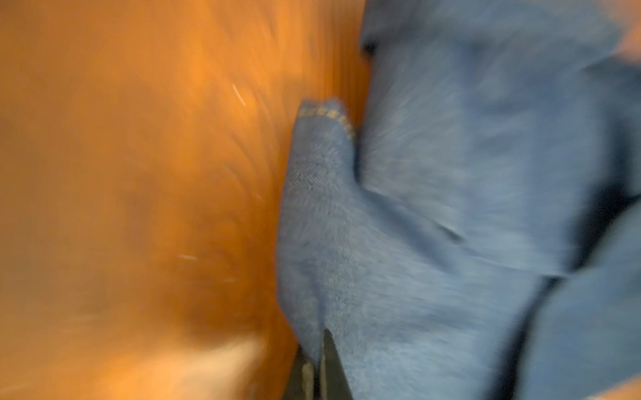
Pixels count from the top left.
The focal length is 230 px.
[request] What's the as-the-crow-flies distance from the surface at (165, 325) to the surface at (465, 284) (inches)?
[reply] Roughly 5.8 inches.
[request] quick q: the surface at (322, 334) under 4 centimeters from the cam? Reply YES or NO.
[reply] NO.
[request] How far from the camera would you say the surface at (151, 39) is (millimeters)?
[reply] Looks like 97 millimeters.
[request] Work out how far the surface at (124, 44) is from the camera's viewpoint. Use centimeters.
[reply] About 9.5 centimeters from the camera.
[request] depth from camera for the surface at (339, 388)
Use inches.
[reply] 2.5 inches from the camera.
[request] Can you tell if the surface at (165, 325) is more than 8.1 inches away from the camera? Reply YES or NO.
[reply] NO.
